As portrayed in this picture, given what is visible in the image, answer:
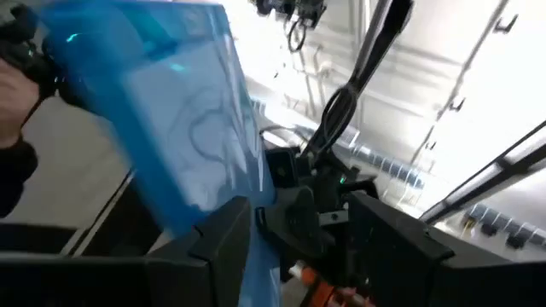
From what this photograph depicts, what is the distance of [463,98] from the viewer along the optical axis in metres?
2.476

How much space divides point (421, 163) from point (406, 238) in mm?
3745

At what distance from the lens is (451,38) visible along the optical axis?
2180mm

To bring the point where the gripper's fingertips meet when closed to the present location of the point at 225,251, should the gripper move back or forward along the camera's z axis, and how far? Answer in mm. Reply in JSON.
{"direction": "back", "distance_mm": 39}

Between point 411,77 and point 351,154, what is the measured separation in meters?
1.361

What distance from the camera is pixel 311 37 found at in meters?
3.268

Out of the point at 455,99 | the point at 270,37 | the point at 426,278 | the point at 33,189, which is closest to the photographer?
the point at 426,278

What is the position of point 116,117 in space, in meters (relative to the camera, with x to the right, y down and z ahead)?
(-0.044, -0.011, 0.078)

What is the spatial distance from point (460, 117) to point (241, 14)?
2703 millimetres

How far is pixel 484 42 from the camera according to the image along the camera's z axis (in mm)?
2043

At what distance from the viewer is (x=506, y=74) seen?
2111mm

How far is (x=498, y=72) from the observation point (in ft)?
7.021

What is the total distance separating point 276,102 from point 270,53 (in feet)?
2.389

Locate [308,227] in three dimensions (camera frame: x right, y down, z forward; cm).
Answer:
(2.7, 5.7, 21.9)

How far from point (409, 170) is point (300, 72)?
5.999 ft

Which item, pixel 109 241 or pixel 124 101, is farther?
pixel 109 241

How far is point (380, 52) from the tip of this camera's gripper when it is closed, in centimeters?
77.6

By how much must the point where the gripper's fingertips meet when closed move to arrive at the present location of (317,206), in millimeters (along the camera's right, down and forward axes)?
(27, 27, 133)

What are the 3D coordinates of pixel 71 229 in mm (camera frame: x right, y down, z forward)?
(-1665, 614, 2255)

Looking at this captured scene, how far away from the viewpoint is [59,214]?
2.119 meters

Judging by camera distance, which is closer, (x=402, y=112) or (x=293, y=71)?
(x=402, y=112)

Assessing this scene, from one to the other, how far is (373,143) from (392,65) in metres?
1.265

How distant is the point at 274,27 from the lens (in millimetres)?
3345

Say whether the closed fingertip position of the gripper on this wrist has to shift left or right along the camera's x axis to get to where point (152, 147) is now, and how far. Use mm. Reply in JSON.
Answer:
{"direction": "left", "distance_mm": 49}

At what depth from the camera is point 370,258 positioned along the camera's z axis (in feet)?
0.290

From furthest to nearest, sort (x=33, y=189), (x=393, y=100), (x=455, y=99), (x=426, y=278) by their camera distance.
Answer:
(x=393, y=100) → (x=455, y=99) → (x=33, y=189) → (x=426, y=278)

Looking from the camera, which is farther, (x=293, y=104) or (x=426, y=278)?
(x=293, y=104)
